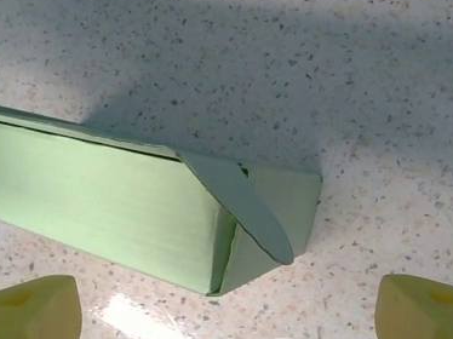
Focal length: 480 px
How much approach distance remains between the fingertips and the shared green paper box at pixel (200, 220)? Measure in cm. That'd be 4.4cm.
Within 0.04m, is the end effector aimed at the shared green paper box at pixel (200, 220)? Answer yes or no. yes
